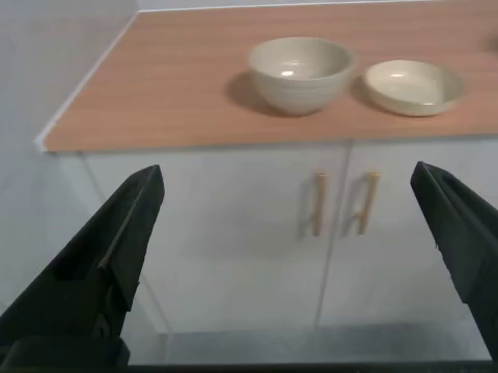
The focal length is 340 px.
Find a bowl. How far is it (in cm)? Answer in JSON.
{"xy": [301, 66], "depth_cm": 48.7}
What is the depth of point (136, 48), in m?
0.598
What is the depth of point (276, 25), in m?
0.648
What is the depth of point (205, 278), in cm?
67.2
